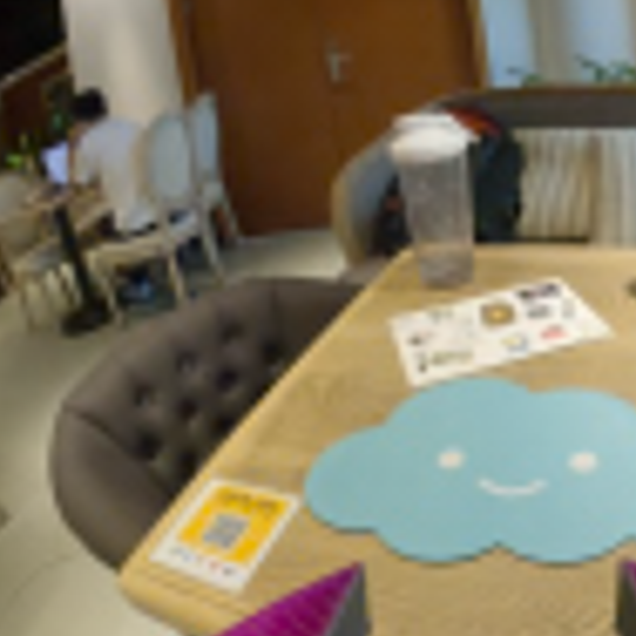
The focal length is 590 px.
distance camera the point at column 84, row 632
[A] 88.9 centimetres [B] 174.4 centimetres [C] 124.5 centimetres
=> [C] 124.5 centimetres
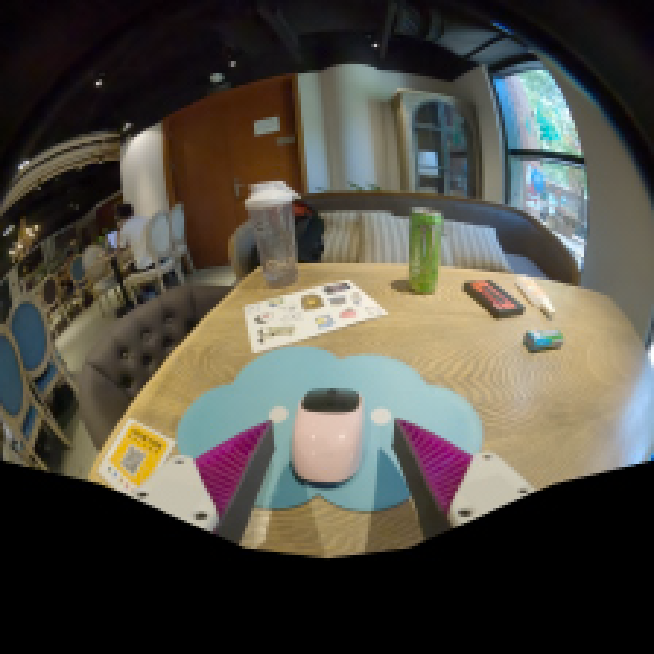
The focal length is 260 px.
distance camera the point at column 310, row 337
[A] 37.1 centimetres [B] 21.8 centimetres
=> [A] 37.1 centimetres
